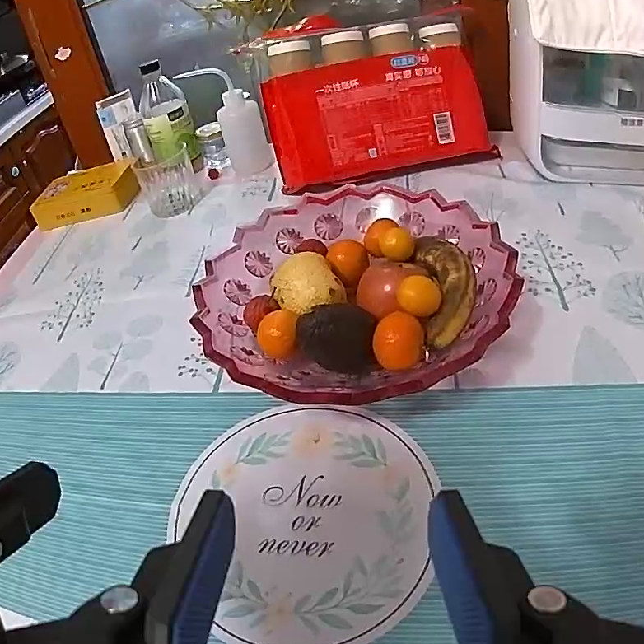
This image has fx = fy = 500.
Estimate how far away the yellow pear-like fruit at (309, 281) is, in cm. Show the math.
Physical span: about 5.7 cm
Edge pixels: (270, 294), (334, 273)
Span in pixels = sqrt((334 - 270)^2 + (294 - 273)^2) = 67 px
Distance from the camera = focal length * physical span / span in pixels = 500 * 5.7 / 67 = 42.5 cm
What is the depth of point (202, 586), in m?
0.088
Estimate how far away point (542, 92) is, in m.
0.478
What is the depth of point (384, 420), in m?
0.389
